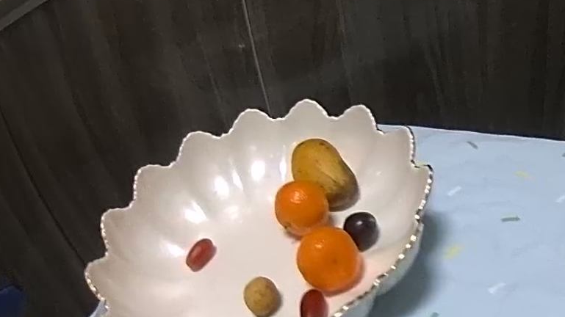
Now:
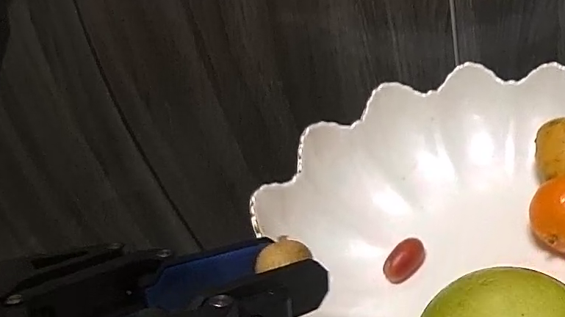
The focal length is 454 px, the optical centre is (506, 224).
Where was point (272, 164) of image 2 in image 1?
hidden
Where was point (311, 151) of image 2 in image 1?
[141, 185]
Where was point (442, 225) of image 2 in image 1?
[231, 230]
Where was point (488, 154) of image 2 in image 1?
[262, 172]
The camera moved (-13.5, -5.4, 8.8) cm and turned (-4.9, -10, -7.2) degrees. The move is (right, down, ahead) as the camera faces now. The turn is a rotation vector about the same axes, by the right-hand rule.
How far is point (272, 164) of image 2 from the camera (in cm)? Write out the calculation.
Same point in image 1: hidden, so can't triangulate
Depth by eye ≈ 47.5 cm
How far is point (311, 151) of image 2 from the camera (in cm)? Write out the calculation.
Same point in image 1: (141, 185)
Lens distortion: too large to triangulate
Depth by eye ≈ 26.3 cm
